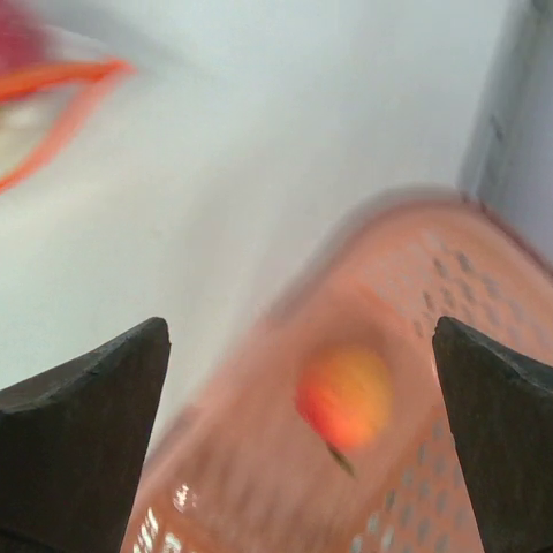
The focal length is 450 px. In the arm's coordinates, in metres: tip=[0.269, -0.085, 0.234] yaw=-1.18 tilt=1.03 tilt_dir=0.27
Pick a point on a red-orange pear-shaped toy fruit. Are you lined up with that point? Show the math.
Red-orange pear-shaped toy fruit: at (345, 388)
Spot straight below the gripper: (245, 331)
Gap right in the picture ≈ 0.077 m
Gap up in the picture ≈ -0.046 m
Picture right, in the arm's axes = (cos(yaw), sin(yaw)) = (cos(-1.18), sin(-1.18)) = (0.381, -0.925)
Picture up, in the arm's axes = (-sin(yaw), cos(yaw)) = (0.925, 0.381)
Move = gap right × picture right + gap up × picture up = 0.077 × (0.381, -0.925) + (-0.046) × (0.925, 0.381) = (-0.013, -0.089) m
New position = tip + move = (0.269, -0.085) + (-0.013, -0.089) = (0.256, -0.174) m
Length of the move = √((-0.013)² + (-0.089)²) = 0.090 m
Lined up (within 0.02 m)? 0.090 ≥ 0.02, so no
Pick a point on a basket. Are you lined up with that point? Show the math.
Basket: at (242, 478)
Spot straight below the gripper: (245, 331)
Gap right in the picture ≈ -0.001 m
Gap up in the picture ≈ -0.115 m
Picture right, in the arm's axes = (cos(yaw), sin(yaw)) = (cos(-1.18), sin(-1.18)) = (0.381, -0.925)
Picture up, in the arm's axes = (-sin(yaw), cos(yaw)) = (0.925, 0.381)
Move = gap right × picture right + gap up × picture up = -0.001 × (0.381, -0.925) + (-0.115) × (0.925, 0.381) = (-0.107, -0.043) m
New position = tip + move = (0.269, -0.085) + (-0.107, -0.043) = (0.162, -0.128) m
Length of the move = √((-0.107)² + (-0.043)²) = 0.115 m
Lined up (within 0.02 m)? 0.115 ≥ 0.02, so no
